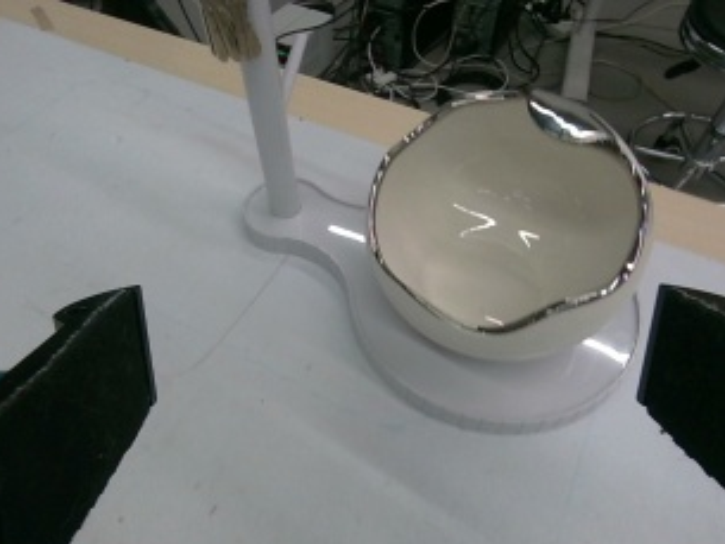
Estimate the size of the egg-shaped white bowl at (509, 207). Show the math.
Real span ~ 12.4 cm
Edge pixels: (369, 248), (649, 207)
Apparent span = sqrt((649 - 369)**2 + (248 - 207)**2) = 283 px
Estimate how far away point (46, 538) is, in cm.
6.3
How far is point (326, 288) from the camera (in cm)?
32.5
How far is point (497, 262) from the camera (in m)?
0.307
